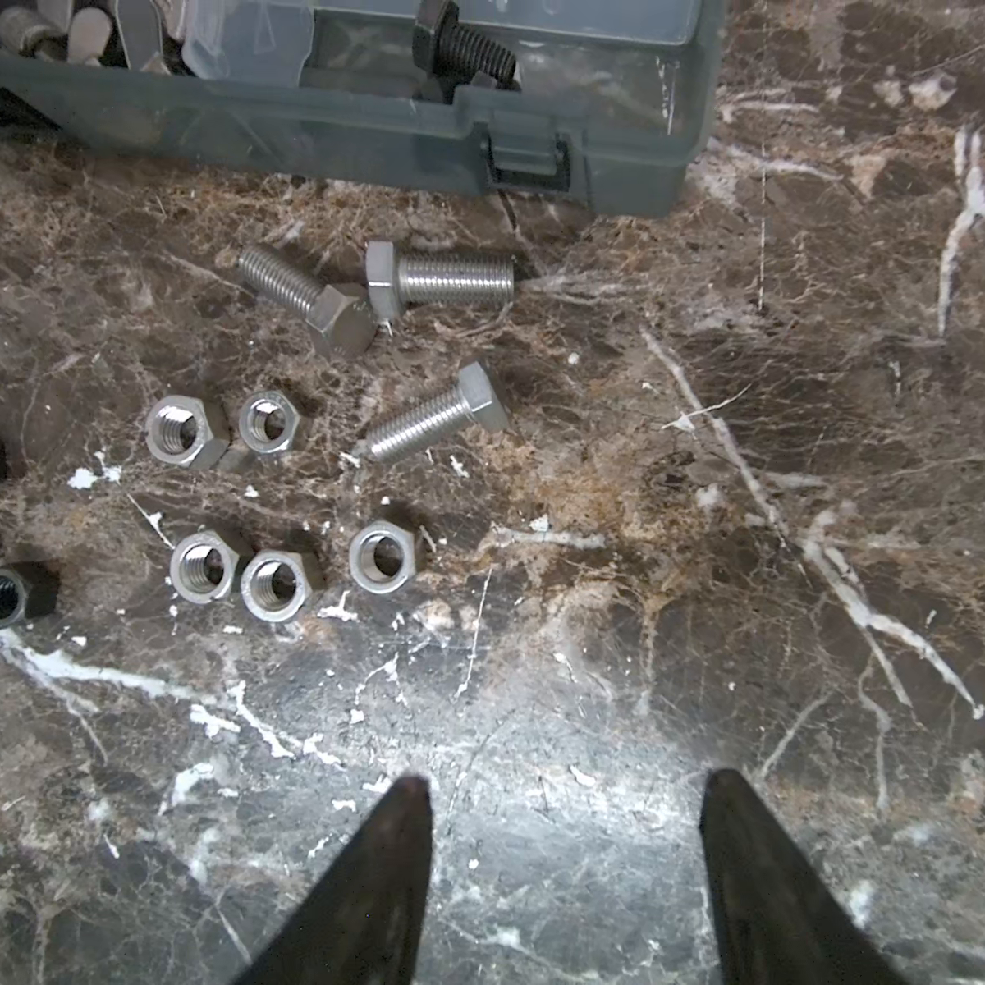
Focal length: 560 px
To reach the black screw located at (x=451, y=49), the black nut located at (x=20, y=586) would have to move horizontally in the image, toward the right.
With respect to the silver nut located at (x=189, y=432), the fingertips show up on the right side of the frame.
The horizontal direction the silver nut located at (x=189, y=432) must move in the image to reach the grey translucent plastic organiser box located at (x=539, y=131) is right.
Vertical direction in the photo, the silver nut located at (x=189, y=432) to the grey translucent plastic organiser box located at (x=539, y=131): up.
